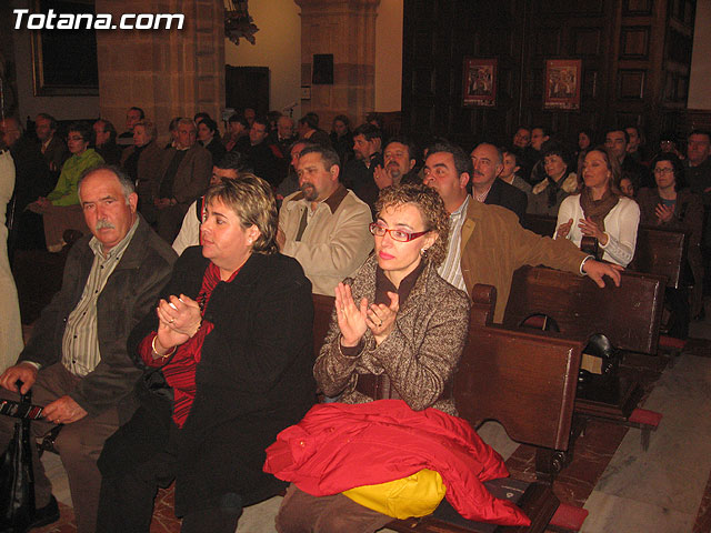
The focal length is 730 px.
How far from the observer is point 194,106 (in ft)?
32.9

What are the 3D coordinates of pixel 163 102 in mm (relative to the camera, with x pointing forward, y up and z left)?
(9938, 2243, 2623)

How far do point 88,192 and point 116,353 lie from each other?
67 cm

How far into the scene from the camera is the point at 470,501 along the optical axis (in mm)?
2201

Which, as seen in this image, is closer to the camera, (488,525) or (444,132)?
(488,525)

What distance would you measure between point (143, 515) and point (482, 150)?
131 inches

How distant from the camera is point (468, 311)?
2.47 meters

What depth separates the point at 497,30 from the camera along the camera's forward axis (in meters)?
12.4

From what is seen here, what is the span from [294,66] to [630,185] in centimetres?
1200

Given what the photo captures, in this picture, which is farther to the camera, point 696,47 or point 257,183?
point 696,47

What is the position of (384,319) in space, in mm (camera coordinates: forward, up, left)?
(2236, -163, -91)

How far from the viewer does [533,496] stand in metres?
2.41

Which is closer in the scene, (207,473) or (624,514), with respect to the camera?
(207,473)

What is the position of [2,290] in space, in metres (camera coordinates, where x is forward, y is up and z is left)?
(3.10, -0.10, 1.51)

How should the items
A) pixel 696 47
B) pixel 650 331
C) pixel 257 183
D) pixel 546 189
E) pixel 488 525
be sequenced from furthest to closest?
pixel 696 47 → pixel 546 189 → pixel 650 331 → pixel 257 183 → pixel 488 525

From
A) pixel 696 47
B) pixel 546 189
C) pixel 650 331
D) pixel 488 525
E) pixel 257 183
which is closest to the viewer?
pixel 488 525

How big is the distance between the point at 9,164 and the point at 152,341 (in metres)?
1.30

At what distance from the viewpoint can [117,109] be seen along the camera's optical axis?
10.1 m

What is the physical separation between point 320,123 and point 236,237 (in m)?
11.5

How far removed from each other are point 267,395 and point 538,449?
1.43 m

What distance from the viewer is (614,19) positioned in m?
11.4

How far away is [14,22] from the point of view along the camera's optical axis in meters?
11.6

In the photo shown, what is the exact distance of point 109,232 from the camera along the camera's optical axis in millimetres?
2947
